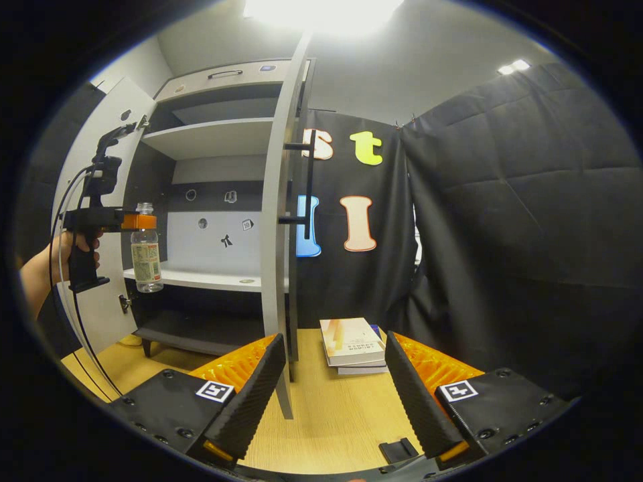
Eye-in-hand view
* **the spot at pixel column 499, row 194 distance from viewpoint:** 0.58 m
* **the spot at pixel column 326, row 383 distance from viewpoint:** 0.52 m
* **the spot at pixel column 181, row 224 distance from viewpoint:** 0.66 m
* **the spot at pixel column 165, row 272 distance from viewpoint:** 0.49 m
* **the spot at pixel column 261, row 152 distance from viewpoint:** 0.68 m
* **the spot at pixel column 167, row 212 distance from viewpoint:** 0.65 m
